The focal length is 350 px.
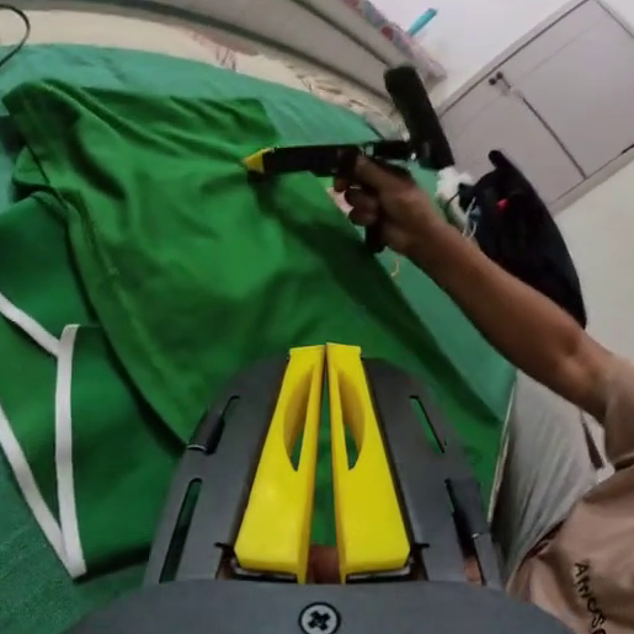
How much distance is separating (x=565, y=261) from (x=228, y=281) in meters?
1.097

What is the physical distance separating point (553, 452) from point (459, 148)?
2810 millimetres

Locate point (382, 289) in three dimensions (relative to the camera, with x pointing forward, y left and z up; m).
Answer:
(0.495, -0.094, 0.040)

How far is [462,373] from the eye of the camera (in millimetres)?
540

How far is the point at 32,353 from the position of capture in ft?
0.595

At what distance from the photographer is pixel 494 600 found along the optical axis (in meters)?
0.042

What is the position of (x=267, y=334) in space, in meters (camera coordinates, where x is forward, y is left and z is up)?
(0.297, 0.043, -0.014)

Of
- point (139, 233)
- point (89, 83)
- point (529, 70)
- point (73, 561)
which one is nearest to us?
point (73, 561)

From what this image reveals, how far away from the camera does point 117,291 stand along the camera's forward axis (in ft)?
0.719

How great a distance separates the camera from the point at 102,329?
21.1 centimetres

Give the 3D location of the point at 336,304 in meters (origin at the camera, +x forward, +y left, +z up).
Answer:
(0.408, -0.023, 0.015)

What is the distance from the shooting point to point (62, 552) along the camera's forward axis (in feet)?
0.440

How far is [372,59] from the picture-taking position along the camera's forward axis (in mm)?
1963

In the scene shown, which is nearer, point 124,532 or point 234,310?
point 124,532

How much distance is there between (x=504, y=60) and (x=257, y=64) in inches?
105.86

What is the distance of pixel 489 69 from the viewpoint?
231.1 cm

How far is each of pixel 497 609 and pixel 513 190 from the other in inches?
44.81

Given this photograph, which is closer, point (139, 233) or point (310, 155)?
point (139, 233)

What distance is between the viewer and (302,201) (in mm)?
493

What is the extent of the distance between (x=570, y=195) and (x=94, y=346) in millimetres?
3254

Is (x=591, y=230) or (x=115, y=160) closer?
(x=115, y=160)

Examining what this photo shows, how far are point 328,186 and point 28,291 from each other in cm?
47.2

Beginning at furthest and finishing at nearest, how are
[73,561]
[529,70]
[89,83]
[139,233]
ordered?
[529,70], [89,83], [139,233], [73,561]
